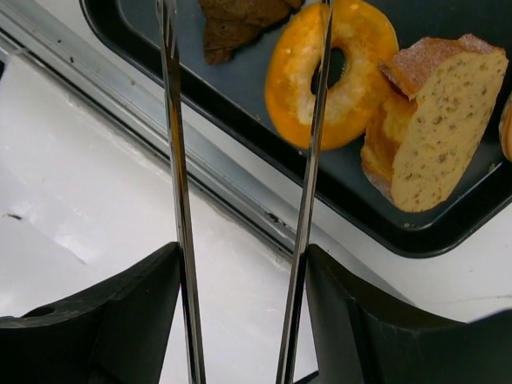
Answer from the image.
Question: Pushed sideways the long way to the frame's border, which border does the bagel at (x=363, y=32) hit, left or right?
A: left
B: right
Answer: A

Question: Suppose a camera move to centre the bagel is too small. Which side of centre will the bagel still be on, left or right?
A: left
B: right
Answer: B

